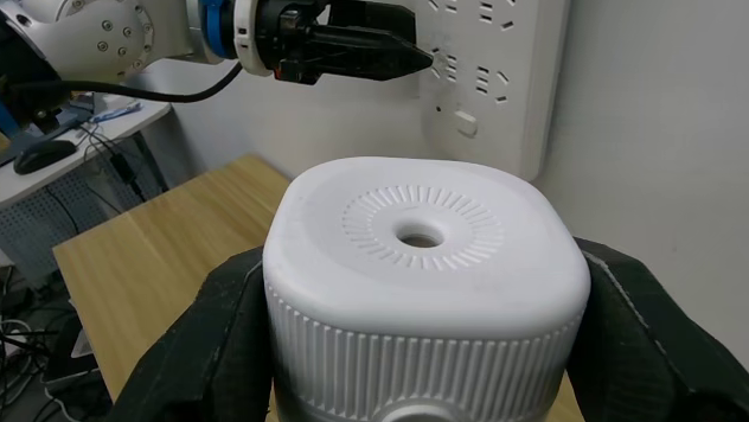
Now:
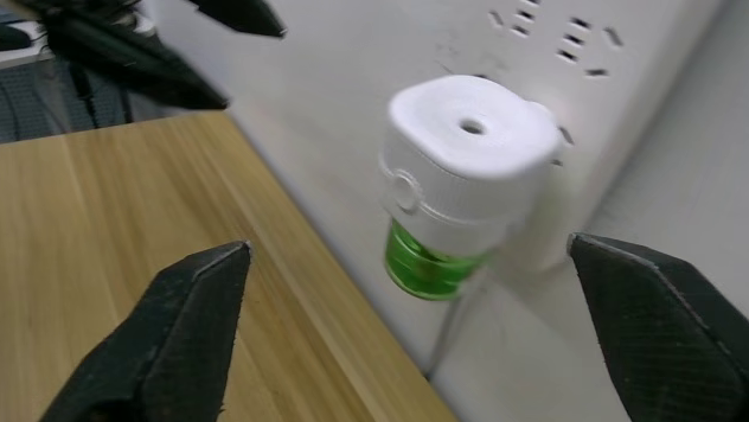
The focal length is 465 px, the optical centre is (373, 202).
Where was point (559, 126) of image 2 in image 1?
[498, 62]
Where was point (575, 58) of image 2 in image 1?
[491, 13]
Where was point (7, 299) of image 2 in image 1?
[129, 343]
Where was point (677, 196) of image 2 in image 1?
[596, 85]
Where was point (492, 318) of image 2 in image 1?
hidden
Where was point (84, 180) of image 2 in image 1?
[156, 241]
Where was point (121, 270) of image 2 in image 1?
hidden
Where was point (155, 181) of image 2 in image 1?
[213, 226]
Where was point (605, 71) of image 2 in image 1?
[511, 15]
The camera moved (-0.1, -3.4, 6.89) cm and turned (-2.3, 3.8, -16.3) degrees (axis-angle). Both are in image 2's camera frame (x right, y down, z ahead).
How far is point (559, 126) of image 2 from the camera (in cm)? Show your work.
In image 1: (498, 62)
Lens distortion: small
Corrected for the turn = (498, 62) rotated by (2.3, -3.8, 16.3) degrees = (503, 81)
Shift in x = 503 − 559 = -56 px
Pixels from centre = 503 − 373 = 130 px
Depth = (focal length × move right − pixels from centre × move ahead) ÷ shift = (465 × (-0.1) − 130 × 6.89) ÷ (-56) = (-46.5 − 895.7) ÷ (-56) = -942.2 ÷ (-56) = 16.8 cm
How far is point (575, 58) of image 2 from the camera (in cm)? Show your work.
In image 1: (491, 13)
Lens distortion: small
Corrected for the turn = (491, 13) rotated by (2.3, -3.8, 16.3) degrees = (511, 31)
Shift in x = 511 − 575 = -64 px
Pixels from centre = 511 − 373 = 138 px
Depth = (focal length × move right − pixels from centre × move ahead) ÷ shift = (465 × (-0.1) − 138 × 6.89) ÷ (-64) = (-46.5 − 950.82) ÷ (-64) = -997.32 ÷ (-64) = 15.6 cm
